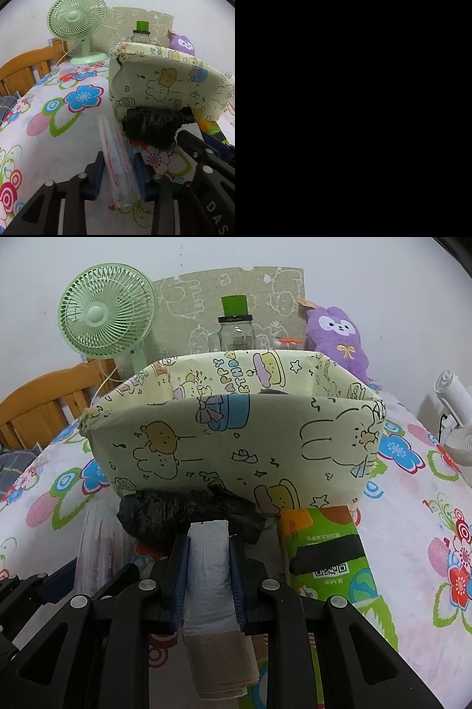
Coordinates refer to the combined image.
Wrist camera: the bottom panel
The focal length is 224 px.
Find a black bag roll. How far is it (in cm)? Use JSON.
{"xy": [188, 513], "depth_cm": 12.7}
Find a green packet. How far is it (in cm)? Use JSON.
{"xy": [325, 556], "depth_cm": 11.4}
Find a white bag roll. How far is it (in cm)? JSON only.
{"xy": [210, 563], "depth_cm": 10.3}
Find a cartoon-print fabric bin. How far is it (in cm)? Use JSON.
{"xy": [235, 440], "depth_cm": 12.1}
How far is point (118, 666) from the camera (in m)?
0.040
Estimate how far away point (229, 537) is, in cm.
11.6
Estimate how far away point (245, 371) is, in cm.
22.1
